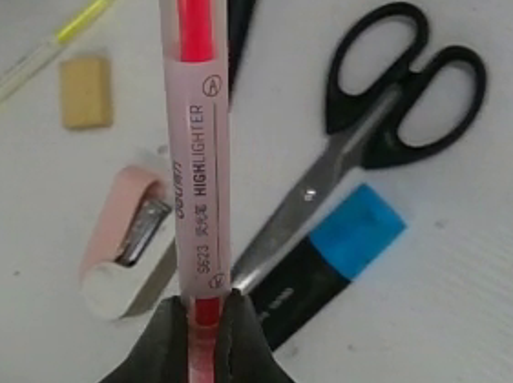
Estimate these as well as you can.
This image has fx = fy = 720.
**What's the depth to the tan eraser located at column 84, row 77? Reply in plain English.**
The tan eraser located at column 84, row 77 lies at roughly 13.3 inches from the camera.

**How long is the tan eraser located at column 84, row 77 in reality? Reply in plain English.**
The real-world length of the tan eraser located at column 84, row 77 comes to approximately 1.4 inches.

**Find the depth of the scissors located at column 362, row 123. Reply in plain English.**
Along the camera's viewing axis, the scissors located at column 362, row 123 is 11.7 inches out.

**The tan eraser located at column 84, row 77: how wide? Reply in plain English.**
In reality, the tan eraser located at column 84, row 77 is 1.0 inches wide.

